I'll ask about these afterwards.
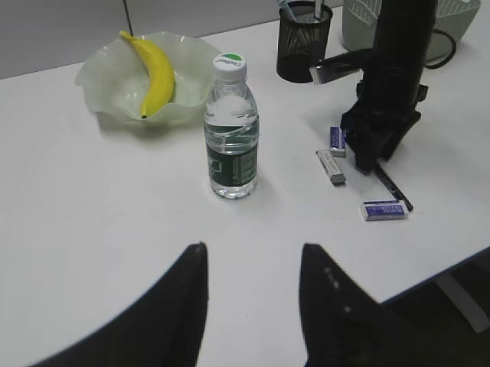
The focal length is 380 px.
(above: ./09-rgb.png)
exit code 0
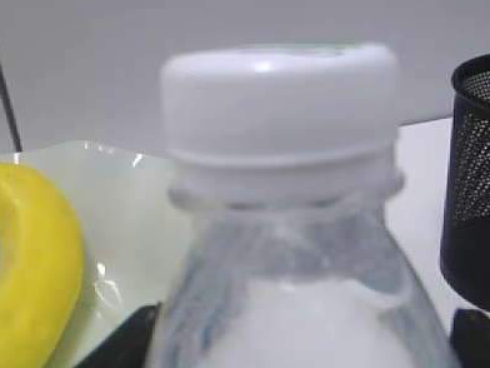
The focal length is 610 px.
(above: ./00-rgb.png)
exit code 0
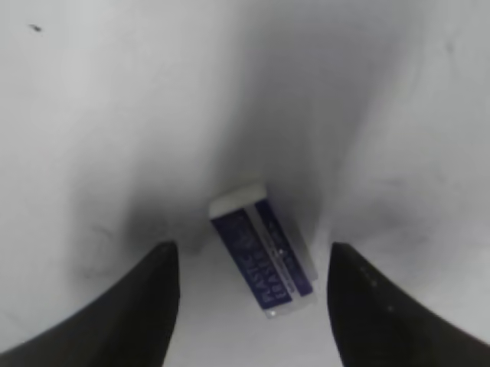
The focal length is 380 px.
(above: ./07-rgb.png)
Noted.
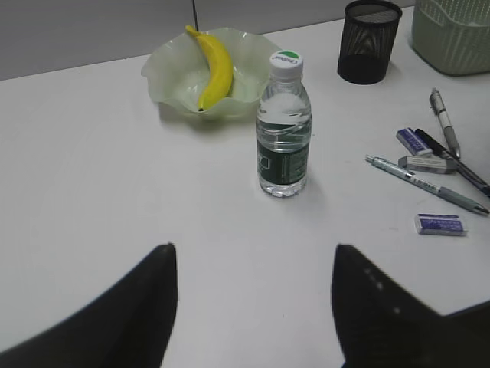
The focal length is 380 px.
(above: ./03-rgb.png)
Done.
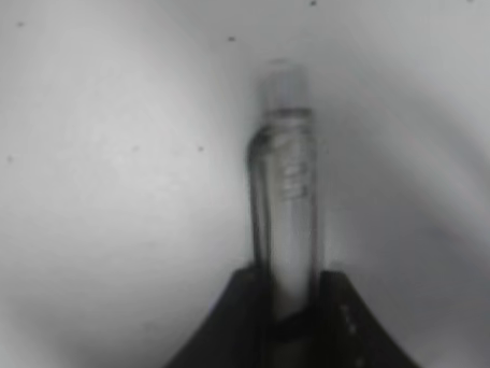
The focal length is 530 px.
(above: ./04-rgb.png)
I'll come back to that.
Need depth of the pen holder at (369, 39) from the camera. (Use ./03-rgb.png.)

about 55.3 cm

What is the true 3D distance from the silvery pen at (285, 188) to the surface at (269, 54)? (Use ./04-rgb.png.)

about 3.2 cm

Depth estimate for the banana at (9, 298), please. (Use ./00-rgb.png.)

about 25.6 cm

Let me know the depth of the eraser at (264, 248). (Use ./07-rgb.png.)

about 12.3 cm

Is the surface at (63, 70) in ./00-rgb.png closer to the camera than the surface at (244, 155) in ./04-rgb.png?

no

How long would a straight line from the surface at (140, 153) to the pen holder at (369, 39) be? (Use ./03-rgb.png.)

about 36.6 cm

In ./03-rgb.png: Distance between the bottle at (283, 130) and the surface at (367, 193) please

about 14.7 cm

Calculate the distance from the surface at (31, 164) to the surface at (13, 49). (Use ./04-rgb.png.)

about 2.7 cm

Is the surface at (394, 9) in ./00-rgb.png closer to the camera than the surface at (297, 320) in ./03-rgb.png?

no

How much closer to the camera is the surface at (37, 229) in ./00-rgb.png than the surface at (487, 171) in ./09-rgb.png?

20.0 cm

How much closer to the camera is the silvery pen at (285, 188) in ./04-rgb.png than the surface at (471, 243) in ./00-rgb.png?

15.8 cm

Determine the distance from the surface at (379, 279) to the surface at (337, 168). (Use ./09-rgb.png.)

about 14.8 cm

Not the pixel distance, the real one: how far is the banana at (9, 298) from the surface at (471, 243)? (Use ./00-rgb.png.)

about 20.1 cm

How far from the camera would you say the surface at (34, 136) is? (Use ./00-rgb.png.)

about 39.8 cm

